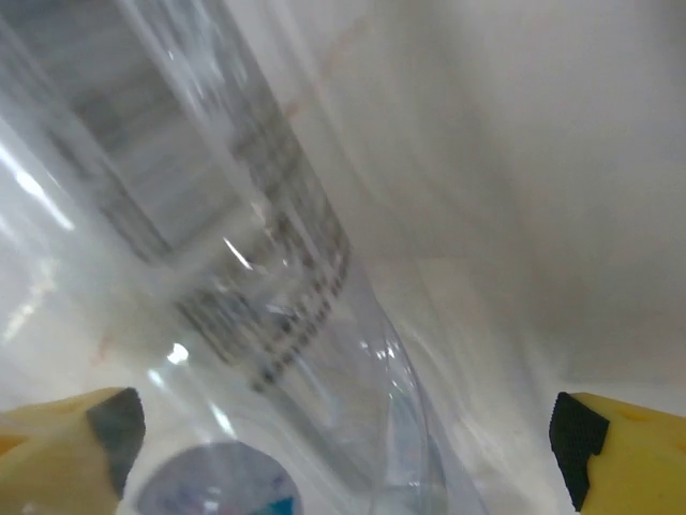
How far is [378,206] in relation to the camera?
7.9 centimetres

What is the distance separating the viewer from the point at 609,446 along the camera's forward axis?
7.5 cm

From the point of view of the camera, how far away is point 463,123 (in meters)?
0.070

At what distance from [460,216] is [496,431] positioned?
0.068 metres

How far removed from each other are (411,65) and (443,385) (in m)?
0.074

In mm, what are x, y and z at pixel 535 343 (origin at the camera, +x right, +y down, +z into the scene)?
(44, 20, 95)

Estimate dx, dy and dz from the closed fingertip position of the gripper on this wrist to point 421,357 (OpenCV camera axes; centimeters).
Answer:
(1.8, -1.0, 0.6)

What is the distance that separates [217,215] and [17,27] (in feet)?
0.134

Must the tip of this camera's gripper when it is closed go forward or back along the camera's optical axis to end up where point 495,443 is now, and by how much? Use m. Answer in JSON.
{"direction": "forward", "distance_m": 0.022}

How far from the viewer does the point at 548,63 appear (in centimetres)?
6.4

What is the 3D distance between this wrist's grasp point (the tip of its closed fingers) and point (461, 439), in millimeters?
42

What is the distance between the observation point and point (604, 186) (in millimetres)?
74

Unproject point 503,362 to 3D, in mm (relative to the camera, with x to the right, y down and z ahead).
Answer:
(38, 25, 99)

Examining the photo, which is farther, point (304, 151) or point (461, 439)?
point (461, 439)

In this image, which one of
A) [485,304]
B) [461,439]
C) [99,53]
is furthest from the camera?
[461,439]

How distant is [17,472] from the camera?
2.38 inches

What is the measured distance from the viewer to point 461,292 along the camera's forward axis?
88 millimetres

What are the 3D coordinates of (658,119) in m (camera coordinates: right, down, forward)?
(0.052, -0.022, 0.068)

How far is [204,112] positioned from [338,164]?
2.4 centimetres

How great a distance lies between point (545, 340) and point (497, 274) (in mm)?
23

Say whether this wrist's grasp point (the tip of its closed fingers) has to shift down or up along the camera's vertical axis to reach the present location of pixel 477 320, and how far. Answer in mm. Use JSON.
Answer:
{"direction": "up", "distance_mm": 20}

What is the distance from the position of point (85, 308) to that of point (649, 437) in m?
0.115

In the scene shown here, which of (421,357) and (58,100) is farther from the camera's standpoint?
(421,357)

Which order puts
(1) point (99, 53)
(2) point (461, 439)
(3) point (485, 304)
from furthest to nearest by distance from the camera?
1. (2) point (461, 439)
2. (3) point (485, 304)
3. (1) point (99, 53)

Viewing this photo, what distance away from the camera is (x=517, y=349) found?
0.097 meters

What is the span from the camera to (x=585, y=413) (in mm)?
82

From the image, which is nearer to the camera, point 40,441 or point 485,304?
point 40,441
